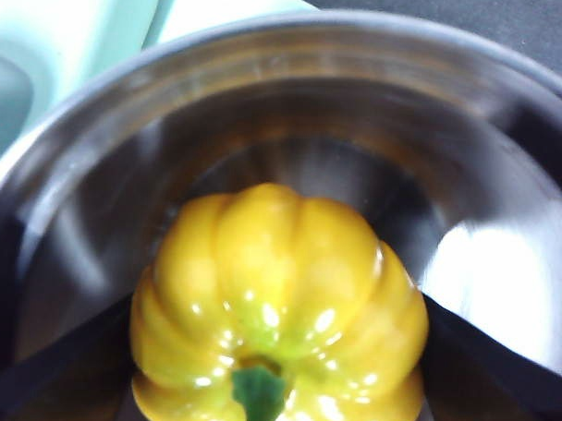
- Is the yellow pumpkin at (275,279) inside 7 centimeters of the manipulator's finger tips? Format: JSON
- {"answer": true}
